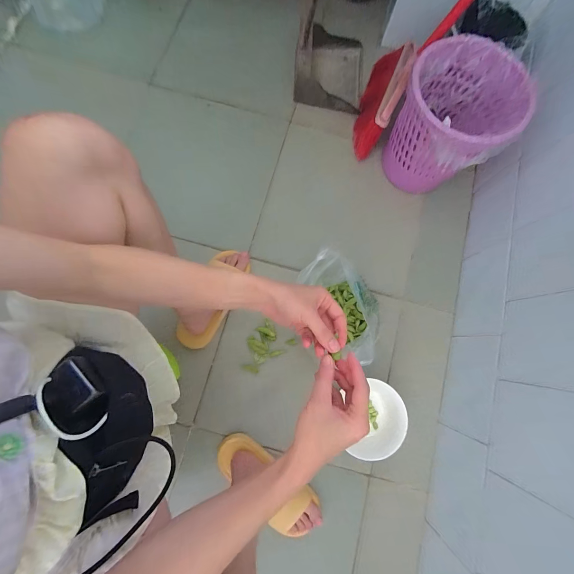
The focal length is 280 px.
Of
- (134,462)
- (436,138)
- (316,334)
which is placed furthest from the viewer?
(436,138)

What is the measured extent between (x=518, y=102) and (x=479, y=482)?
70.6cm

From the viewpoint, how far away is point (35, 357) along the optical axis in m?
0.280

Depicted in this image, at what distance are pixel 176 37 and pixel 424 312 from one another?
98.6cm

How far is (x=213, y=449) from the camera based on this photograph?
22.92 inches

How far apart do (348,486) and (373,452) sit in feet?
0.378

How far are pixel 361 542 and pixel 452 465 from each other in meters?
0.247

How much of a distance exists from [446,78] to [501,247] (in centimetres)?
39.2

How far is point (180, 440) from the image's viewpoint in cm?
58.6

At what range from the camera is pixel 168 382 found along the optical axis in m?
0.466

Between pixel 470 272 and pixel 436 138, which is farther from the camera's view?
pixel 470 272

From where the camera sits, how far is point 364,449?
22.43 inches

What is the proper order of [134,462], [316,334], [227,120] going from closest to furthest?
[316,334]
[134,462]
[227,120]

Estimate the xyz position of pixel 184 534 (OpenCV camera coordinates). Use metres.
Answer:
(-0.099, 0.240, 0.269)

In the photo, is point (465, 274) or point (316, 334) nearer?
point (316, 334)

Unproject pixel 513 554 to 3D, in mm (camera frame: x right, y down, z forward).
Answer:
(321, 379, 394)

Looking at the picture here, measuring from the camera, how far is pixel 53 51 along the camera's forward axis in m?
0.780

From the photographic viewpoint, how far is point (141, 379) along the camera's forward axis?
1.334ft

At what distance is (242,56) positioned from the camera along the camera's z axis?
2.925 ft

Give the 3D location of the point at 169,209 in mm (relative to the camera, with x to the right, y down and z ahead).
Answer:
(-344, -226, 810)

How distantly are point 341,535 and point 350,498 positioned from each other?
7.0 centimetres

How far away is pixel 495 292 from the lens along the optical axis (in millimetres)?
601

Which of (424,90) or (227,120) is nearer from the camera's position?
(424,90)
